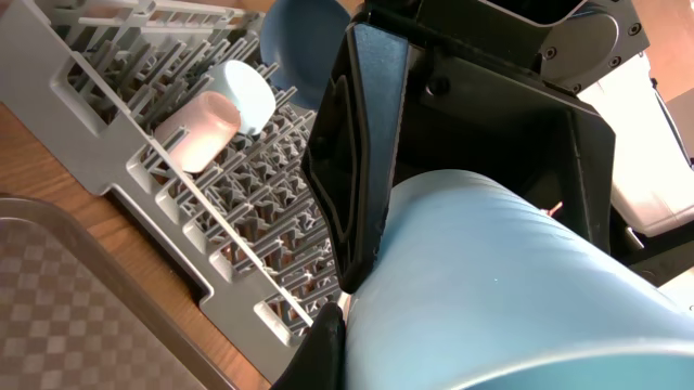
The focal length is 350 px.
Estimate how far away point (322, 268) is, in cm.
54.9
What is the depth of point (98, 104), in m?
0.325
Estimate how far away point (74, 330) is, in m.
0.285
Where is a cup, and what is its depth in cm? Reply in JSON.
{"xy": [240, 82], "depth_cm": 50.8}
